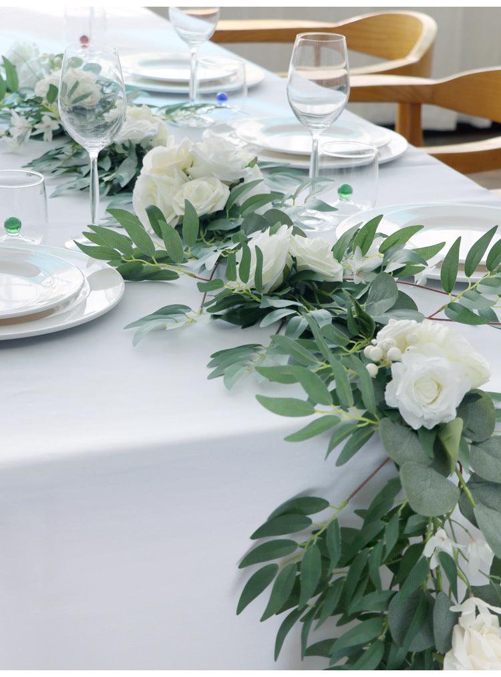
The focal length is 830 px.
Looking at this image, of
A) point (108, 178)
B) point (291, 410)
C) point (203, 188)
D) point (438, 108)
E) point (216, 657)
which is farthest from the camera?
point (438, 108)

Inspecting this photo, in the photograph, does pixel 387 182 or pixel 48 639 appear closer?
pixel 48 639

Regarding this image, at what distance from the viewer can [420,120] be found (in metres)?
2.52

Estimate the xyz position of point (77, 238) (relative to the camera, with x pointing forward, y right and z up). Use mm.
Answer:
(1064, -222, 128)

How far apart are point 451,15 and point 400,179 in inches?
166

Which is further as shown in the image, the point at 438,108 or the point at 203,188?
the point at 438,108

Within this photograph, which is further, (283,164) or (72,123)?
(283,164)

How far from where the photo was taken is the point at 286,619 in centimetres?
71

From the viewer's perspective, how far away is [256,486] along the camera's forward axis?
705 millimetres

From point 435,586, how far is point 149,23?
7.38 ft

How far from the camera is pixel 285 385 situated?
728 millimetres

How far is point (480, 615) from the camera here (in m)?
0.65

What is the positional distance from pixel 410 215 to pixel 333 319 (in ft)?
1.20

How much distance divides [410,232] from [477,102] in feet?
5.04

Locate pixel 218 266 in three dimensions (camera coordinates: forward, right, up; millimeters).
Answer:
(987, -38, 86)

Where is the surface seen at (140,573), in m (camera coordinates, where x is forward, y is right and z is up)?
(0.70, -0.09, -0.20)

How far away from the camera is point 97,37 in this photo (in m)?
2.08

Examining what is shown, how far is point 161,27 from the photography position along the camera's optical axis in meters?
2.51

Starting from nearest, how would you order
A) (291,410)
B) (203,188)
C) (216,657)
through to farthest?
(291,410), (216,657), (203,188)

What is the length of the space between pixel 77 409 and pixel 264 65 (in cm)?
443

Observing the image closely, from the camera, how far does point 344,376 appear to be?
640 millimetres

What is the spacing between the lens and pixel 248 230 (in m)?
0.94

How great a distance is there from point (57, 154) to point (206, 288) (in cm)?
65
